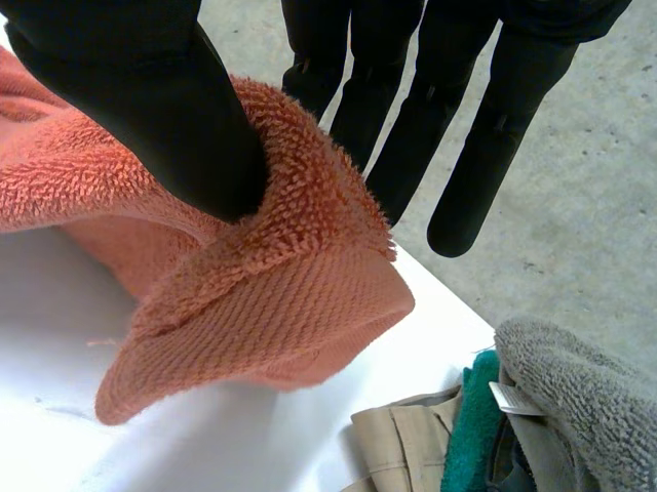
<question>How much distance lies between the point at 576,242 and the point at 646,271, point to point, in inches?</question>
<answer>Approx. 3.3 in</answer>
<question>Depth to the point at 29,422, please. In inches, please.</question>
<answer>Approx. 8.1 in</answer>
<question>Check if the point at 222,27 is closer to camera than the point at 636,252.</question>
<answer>No</answer>
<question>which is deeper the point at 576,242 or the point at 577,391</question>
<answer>The point at 576,242</answer>
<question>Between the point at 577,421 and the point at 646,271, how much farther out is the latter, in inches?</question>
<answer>Approx. 12.0 in</answer>
